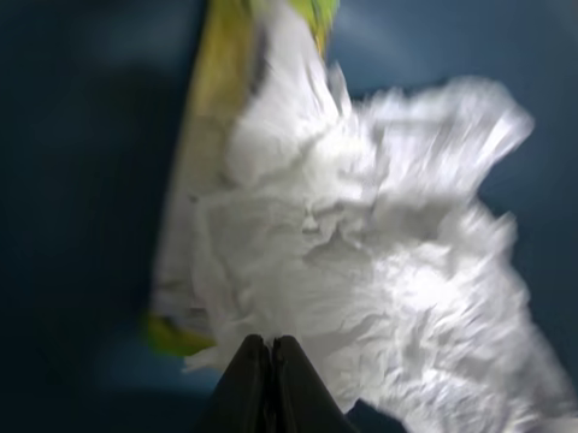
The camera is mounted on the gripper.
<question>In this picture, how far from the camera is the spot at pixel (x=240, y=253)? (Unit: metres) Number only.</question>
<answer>0.126</answer>
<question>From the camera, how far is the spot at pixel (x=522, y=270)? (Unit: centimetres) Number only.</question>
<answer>14.8</answer>
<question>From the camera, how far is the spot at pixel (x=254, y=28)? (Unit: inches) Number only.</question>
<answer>5.3</answer>
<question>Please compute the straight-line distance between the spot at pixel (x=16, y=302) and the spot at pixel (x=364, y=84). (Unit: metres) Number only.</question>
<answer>0.138</answer>
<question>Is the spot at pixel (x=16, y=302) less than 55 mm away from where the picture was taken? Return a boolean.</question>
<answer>False</answer>
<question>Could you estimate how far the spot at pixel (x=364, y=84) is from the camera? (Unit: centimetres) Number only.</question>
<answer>15.0</answer>
